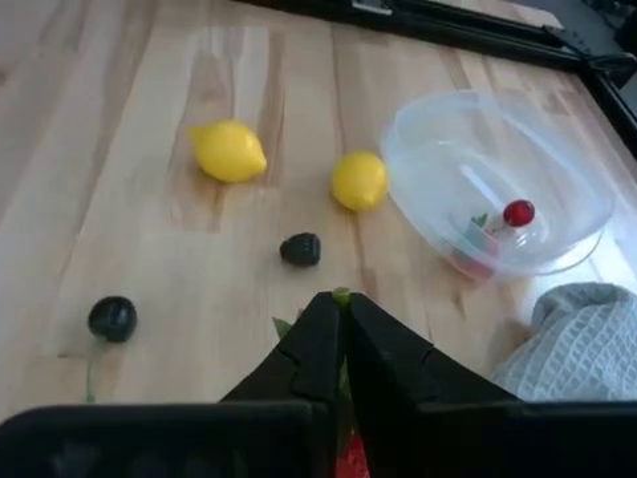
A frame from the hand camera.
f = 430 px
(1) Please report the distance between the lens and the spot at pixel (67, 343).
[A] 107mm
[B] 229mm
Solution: B
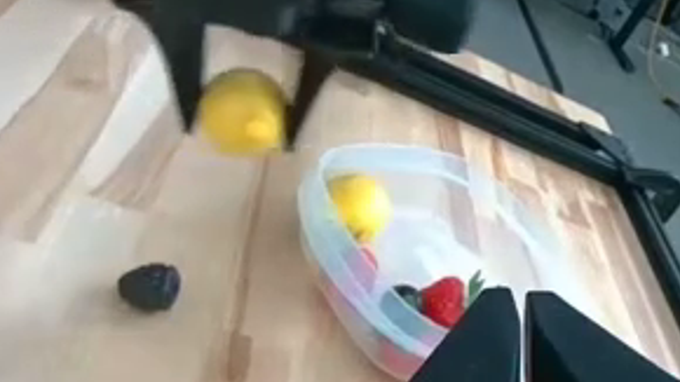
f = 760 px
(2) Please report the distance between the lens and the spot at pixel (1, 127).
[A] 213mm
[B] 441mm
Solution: B
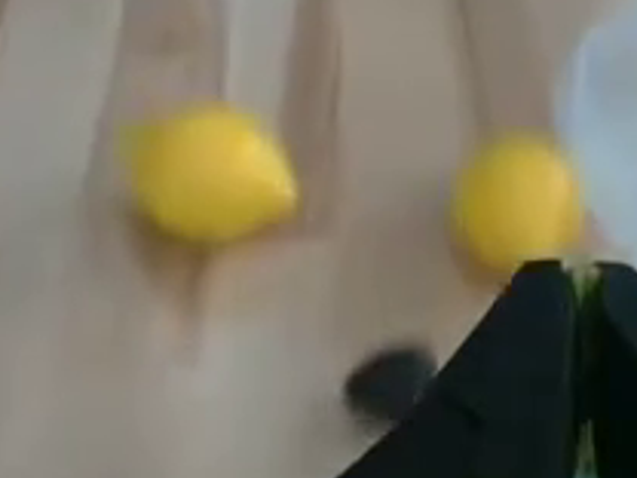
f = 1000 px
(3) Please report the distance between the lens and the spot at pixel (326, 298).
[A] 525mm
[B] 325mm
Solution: B
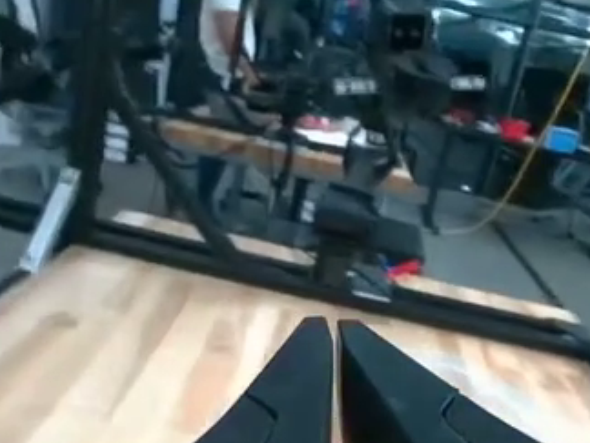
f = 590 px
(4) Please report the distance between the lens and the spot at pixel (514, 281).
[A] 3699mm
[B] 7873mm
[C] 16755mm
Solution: A
